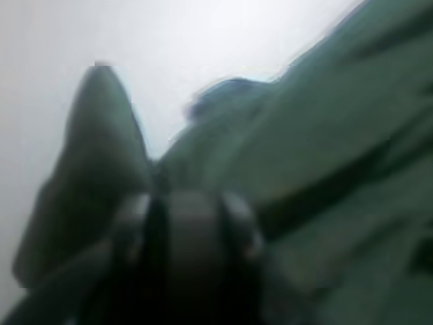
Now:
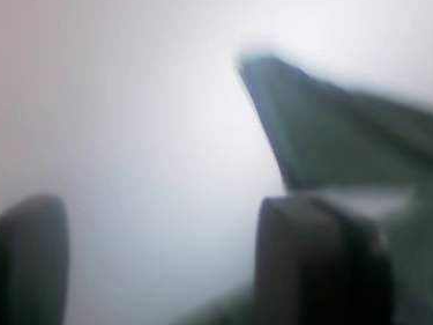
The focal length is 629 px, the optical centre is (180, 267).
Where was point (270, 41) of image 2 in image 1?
[223, 54]
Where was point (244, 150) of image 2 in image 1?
hidden
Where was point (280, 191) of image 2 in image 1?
hidden
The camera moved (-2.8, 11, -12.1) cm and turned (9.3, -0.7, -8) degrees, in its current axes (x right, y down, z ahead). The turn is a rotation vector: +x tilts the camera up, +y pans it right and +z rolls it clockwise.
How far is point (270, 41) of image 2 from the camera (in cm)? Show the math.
In image 1: (223, 54)
Lens distortion: small
With the camera's turn undone = (223, 54) rotated by (-9.3, 0.7, 8) degrees = (250, 170)
Shift in y = 170 - 41 = 129 px
Pixels from centre = 170 - 267 = -97 px
Depth = (focal length × move down - pixels from centre × move ahead) / shift = (629 × 11 - (-97) × (-12.1)) / 129 = (6919 - 1173.7) / 129 = 5745.3 / 129 = 44.5 cm
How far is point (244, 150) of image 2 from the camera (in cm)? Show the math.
In image 1: hidden, so can't triangulate
Depth by eye ≈ 38.8 cm
